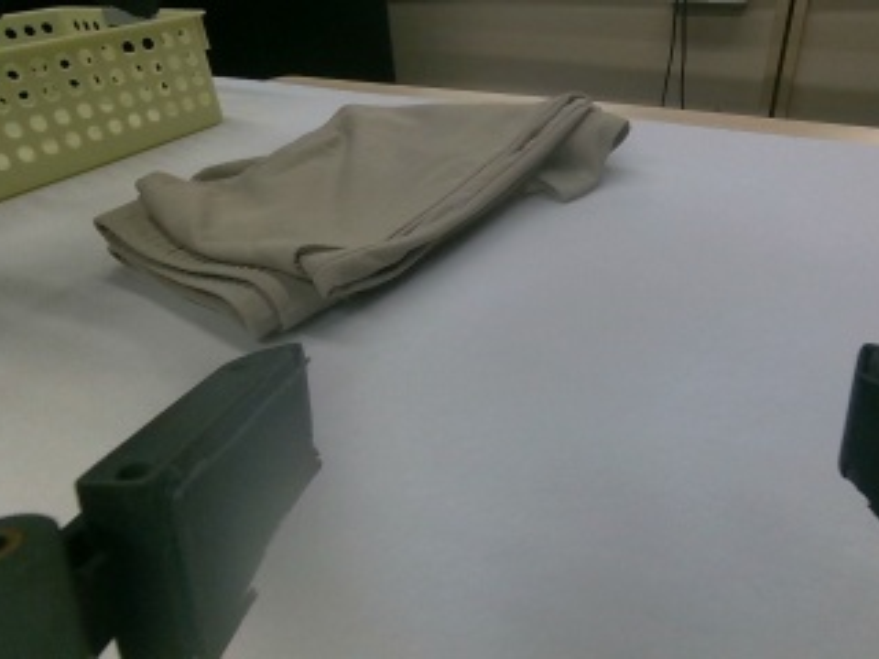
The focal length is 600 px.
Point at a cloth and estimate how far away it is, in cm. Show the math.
Pixel: (292, 226)
Edges: (154, 274), (611, 115)
Size in the image = sqrt((611 - 154)^2 + (274 - 115)^2) = 484 px
Real size ≈ 24.5 cm
Depth = focal length * real size / size in the image = 600 * 24.5 / 484 = 30.4 cm
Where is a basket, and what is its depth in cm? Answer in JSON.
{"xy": [70, 89], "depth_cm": 38.2}
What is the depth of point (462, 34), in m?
1.536
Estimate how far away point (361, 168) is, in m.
0.342
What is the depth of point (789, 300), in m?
0.237
